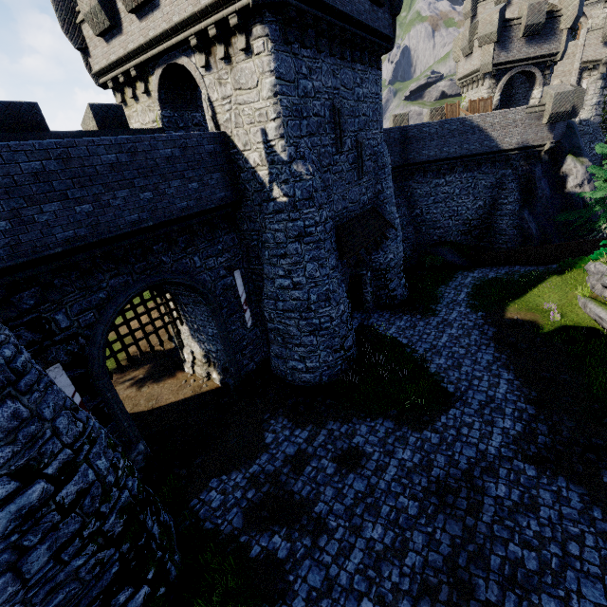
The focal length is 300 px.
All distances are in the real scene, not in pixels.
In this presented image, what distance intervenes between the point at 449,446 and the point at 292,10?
1528cm

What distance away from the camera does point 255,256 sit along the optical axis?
14133mm

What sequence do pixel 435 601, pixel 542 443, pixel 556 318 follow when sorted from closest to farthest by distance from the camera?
pixel 435 601, pixel 542 443, pixel 556 318

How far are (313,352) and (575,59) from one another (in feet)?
140

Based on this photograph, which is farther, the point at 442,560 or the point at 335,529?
the point at 335,529

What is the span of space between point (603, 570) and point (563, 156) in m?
27.5

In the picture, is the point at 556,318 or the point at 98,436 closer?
the point at 98,436

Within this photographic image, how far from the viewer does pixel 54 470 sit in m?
5.83

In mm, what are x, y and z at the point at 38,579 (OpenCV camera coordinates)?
(-4951, 5163, 5668)

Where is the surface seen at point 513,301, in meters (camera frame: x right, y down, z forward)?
(12.66, -0.14, 18.30)

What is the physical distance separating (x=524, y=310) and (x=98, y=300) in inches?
812

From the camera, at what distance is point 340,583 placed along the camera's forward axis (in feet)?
25.3

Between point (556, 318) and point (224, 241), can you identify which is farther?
point (556, 318)

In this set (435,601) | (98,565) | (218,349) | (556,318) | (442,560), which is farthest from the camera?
(556,318)

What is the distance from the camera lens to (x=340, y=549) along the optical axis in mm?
8359

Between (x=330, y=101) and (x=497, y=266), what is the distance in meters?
18.5

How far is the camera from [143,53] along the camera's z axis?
1198 cm

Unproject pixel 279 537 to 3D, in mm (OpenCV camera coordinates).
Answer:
(-704, 6806, 8836)

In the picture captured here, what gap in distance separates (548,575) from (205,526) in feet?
29.7

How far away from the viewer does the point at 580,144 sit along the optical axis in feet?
79.5

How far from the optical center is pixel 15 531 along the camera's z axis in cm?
532

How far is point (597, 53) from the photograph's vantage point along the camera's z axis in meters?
30.3

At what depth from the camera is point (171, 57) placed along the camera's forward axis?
11688 millimetres
